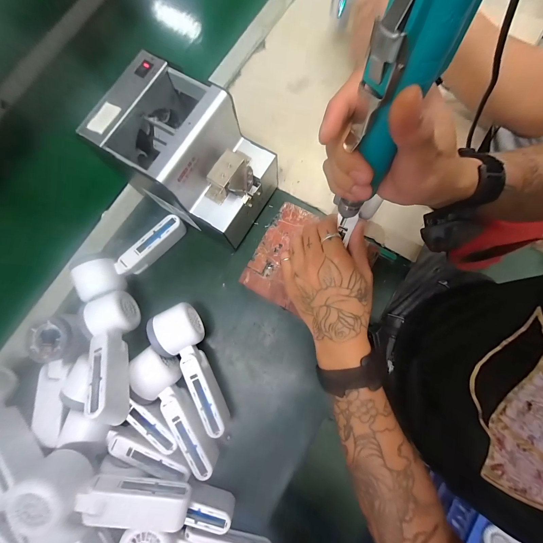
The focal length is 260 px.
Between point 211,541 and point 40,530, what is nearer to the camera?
point 40,530

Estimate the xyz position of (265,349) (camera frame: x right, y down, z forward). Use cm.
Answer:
(-0.9, 10.9, 36.1)

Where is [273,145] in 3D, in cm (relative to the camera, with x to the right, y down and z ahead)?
(0.4, -20.6, 42.3)

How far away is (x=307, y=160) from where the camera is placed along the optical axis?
16.06 inches

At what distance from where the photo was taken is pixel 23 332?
1.212 feet

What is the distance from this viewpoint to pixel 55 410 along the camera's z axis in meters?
0.338

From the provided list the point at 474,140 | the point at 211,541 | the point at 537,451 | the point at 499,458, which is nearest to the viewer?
the point at 537,451

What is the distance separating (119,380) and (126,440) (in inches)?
3.10

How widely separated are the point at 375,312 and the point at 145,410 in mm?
329

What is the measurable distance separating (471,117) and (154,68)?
447 millimetres

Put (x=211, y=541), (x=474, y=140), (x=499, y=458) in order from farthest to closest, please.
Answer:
(x=474, y=140) > (x=211, y=541) > (x=499, y=458)

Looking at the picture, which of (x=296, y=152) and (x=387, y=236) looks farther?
(x=296, y=152)

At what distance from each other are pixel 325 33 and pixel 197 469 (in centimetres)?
65.7

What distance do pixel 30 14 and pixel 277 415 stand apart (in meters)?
1.517

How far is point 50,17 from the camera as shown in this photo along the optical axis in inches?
37.05

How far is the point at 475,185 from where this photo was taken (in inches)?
9.05

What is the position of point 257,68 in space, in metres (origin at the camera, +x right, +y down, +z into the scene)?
(-0.024, -0.348, 0.444)

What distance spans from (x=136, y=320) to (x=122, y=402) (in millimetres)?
105

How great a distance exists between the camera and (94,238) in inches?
15.49

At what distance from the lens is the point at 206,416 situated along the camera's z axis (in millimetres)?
310

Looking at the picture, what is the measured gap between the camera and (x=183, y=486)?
0.284m

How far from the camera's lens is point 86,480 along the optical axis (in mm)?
264

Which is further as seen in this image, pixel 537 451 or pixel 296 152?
pixel 296 152
